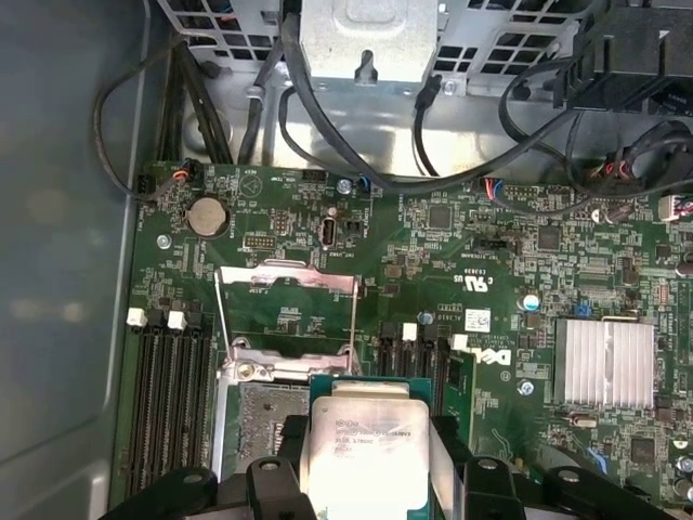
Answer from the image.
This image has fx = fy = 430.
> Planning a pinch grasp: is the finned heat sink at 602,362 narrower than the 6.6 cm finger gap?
yes
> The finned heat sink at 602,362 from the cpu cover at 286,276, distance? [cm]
about 16.4 cm
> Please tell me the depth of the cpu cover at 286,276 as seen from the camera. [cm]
about 22.7 cm
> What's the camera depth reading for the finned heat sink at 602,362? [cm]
about 20.9 cm
